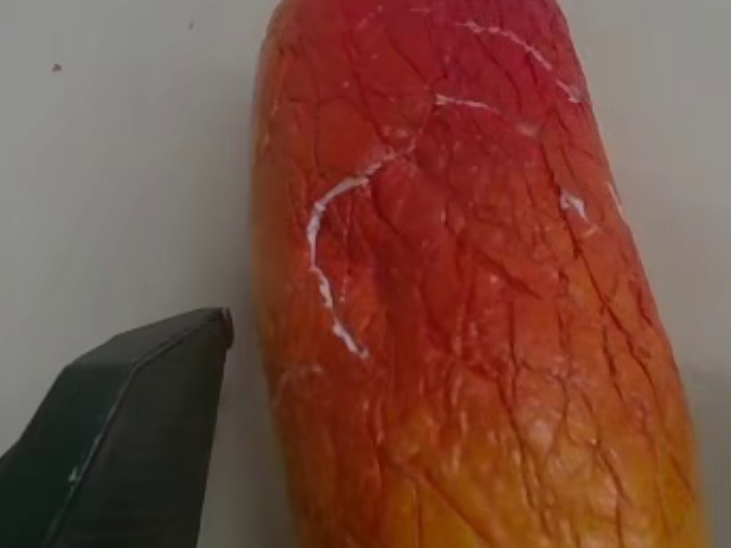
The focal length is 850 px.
How far away does the spot at pixel (582, 224) sit from the point where this was shot?
Roughly 8.2 cm.
The spot at pixel (580, 404) is it farther from camera than the spot at pixel (329, 82)? (Y/N)
N.
Let me know the depth of the mango @ (476, 376).
Roughly 7.2 cm.
